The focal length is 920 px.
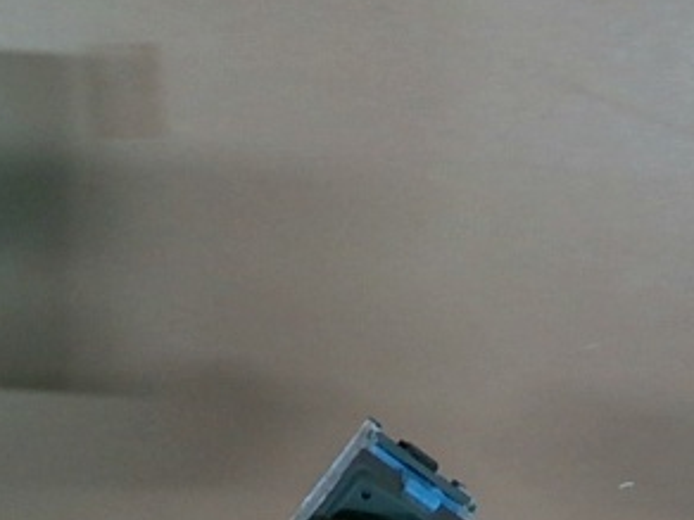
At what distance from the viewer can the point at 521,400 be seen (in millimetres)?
308

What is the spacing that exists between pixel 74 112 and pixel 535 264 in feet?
0.513

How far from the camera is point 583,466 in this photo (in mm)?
310

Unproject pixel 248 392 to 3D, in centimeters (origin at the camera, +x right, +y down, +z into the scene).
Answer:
(-3.3, 4.5, 31.4)

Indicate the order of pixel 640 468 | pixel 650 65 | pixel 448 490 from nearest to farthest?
pixel 448 490 → pixel 650 65 → pixel 640 468

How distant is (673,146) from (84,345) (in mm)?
205

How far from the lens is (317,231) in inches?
11.93

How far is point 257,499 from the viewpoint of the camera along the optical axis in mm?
320

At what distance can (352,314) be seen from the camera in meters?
0.307

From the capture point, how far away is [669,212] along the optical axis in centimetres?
29.4

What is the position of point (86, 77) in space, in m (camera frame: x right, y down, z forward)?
(-0.082, -0.058, 0.300)

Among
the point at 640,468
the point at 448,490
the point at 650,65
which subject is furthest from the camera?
the point at 640,468

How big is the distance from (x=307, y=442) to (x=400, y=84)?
124mm

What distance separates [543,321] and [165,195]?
13.1 cm

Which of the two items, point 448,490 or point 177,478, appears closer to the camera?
point 448,490

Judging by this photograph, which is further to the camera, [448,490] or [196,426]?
[196,426]

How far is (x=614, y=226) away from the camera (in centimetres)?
29.6

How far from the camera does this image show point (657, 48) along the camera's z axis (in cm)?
28.5

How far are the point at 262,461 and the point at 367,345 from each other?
5.5 centimetres

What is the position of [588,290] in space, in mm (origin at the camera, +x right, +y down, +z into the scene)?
(80, 10, 300)

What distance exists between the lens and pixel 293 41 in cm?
29.3

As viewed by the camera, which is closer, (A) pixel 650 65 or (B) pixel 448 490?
(B) pixel 448 490

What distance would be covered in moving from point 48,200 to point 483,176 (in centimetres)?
14.2
